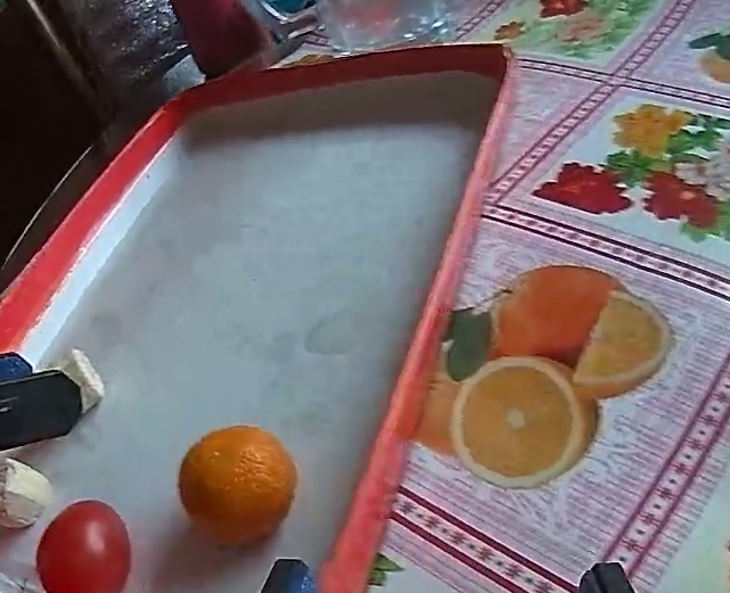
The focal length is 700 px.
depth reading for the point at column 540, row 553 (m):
0.17
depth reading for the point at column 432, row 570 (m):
0.18
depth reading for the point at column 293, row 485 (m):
0.20
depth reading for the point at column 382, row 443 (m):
0.18
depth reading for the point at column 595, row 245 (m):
0.25
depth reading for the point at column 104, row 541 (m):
0.19
